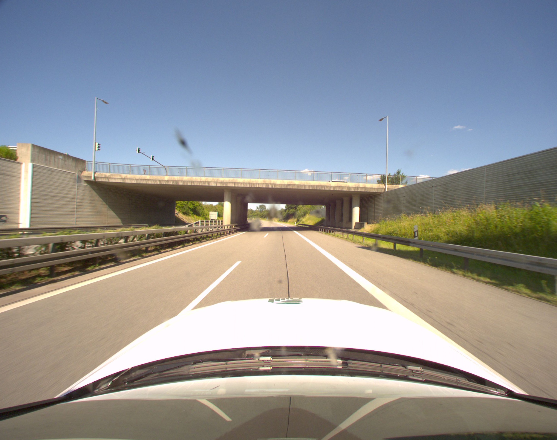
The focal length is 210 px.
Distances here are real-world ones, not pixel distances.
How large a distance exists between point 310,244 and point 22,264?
1151 centimetres

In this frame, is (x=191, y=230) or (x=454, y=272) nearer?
(x=454, y=272)

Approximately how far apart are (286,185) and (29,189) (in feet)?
75.8

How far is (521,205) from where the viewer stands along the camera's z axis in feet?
34.6

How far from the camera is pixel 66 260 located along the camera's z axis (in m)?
5.73

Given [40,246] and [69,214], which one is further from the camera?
[69,214]

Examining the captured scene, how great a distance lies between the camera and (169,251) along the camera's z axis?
11.3 metres

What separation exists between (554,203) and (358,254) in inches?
358

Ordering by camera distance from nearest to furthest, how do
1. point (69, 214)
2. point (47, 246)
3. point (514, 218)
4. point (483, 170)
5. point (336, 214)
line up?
point (47, 246)
point (514, 218)
point (483, 170)
point (69, 214)
point (336, 214)

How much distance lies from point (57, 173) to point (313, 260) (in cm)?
2658

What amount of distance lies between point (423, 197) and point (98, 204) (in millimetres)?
34659

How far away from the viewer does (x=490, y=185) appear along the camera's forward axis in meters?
12.1

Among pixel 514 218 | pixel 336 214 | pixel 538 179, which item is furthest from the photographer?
pixel 336 214

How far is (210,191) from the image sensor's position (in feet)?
95.3

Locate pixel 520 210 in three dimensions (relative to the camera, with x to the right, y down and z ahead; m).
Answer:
(11.04, -0.37, 9.67)

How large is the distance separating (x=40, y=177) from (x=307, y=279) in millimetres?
26640

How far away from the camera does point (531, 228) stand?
8.06 meters

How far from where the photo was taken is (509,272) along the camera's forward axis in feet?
21.8

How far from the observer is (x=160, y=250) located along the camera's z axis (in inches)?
428

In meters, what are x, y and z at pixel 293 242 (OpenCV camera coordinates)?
(0.79, 1.63, 14.30)

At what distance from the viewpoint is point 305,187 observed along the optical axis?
24.1m

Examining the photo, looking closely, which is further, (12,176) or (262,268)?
(12,176)

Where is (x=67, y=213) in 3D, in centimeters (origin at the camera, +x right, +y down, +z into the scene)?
(-2184, -55, 2117)
